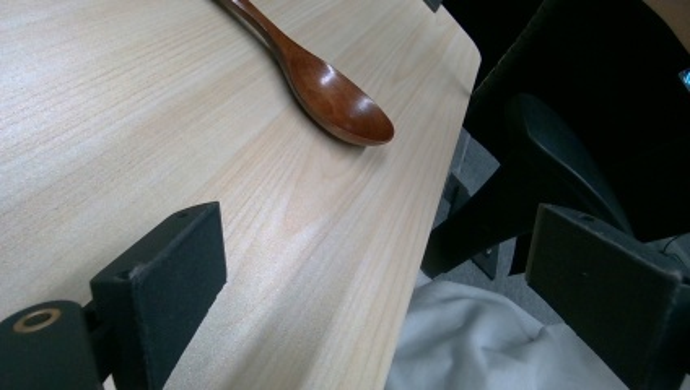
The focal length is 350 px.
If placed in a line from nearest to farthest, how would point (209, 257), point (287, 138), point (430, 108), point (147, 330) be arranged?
1. point (147, 330)
2. point (209, 257)
3. point (287, 138)
4. point (430, 108)

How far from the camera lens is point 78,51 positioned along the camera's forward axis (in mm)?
125

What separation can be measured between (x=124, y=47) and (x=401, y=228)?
0.15 meters

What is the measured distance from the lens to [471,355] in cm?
23.2

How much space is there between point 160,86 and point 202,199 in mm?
49

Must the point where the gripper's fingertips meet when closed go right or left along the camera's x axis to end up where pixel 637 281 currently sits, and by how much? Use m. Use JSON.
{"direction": "right", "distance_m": 0.044}

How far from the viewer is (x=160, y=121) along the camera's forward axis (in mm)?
132

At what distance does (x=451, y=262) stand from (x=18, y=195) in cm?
45.6

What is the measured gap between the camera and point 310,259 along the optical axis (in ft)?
0.48

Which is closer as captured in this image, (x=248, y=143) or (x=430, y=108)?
(x=248, y=143)

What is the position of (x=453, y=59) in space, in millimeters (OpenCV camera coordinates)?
(104, -131, 339)

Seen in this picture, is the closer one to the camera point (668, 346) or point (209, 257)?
point (668, 346)

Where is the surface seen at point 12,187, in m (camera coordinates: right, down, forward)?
(-0.093, -0.002, 0.098)

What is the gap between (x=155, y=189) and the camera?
4.75 inches

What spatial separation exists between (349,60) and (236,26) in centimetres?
7.6

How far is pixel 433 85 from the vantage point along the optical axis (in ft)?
0.95

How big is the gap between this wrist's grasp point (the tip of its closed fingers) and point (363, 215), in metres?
0.06

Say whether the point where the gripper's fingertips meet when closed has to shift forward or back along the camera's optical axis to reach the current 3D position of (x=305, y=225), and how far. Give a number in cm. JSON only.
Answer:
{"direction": "forward", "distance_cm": 3.9}

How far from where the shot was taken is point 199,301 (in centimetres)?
8.0

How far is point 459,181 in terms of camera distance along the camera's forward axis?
58.50 inches

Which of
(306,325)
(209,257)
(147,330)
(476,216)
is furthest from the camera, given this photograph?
(476,216)

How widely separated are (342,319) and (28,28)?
152 mm

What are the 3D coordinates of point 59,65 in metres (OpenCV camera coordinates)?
(-0.097, -0.044, 0.119)

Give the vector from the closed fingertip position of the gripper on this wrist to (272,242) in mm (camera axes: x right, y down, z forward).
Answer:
(-38, 11, 26)

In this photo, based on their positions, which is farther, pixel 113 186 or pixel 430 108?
pixel 430 108

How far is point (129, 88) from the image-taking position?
13.0cm

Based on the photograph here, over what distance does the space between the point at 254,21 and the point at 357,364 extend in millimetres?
164
